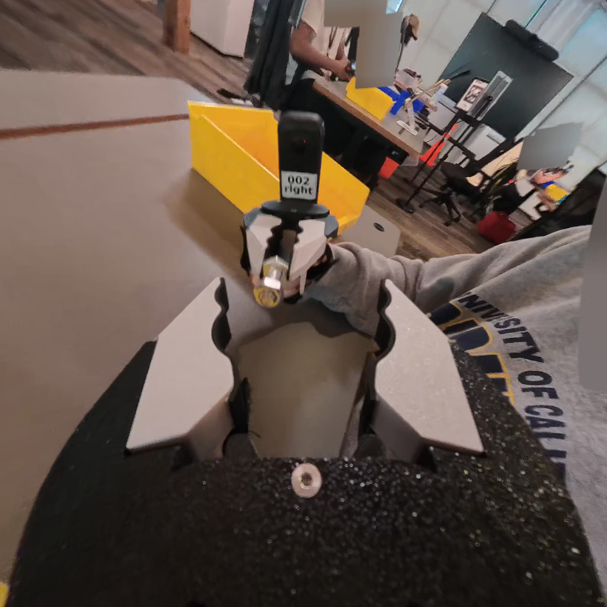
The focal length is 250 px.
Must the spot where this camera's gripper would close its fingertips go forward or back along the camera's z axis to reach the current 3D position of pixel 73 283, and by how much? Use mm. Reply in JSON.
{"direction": "forward", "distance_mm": 115}

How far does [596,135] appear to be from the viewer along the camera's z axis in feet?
14.766

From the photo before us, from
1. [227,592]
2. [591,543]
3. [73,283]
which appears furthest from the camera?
[73,283]

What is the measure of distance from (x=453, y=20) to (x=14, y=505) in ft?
23.674

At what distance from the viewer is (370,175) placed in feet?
6.980

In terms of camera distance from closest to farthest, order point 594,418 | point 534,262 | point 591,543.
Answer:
point 591,543 < point 594,418 < point 534,262

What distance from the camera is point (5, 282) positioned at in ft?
0.791

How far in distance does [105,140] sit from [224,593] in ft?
1.940

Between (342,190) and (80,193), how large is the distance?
1.432 feet

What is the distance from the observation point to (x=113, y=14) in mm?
2677

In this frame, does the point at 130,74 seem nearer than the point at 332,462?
No

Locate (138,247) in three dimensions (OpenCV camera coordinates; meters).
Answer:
(-0.212, -0.073, 0.327)

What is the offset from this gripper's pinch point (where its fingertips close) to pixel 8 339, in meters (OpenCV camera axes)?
(-0.251, 0.046, 0.065)

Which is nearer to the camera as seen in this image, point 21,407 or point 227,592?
point 227,592

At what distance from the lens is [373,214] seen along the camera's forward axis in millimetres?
707

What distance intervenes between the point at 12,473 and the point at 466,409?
0.917 feet

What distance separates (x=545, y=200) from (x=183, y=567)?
433.6 cm

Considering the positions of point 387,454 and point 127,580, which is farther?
point 387,454

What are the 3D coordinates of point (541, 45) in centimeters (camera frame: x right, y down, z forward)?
(335.5, -363.5, 358.6)

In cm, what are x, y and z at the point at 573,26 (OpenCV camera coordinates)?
(423.3, -433.7, 399.1)

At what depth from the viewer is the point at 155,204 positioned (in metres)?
0.385

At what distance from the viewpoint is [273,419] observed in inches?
10.64

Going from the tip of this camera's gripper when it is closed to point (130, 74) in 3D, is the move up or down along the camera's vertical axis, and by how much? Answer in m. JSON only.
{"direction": "up", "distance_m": 1.816}

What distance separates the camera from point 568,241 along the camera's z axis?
0.292m

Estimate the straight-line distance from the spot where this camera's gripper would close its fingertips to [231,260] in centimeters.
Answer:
25.8

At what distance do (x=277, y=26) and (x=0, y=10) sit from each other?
79.00 inches

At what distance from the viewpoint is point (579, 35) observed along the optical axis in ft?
13.197
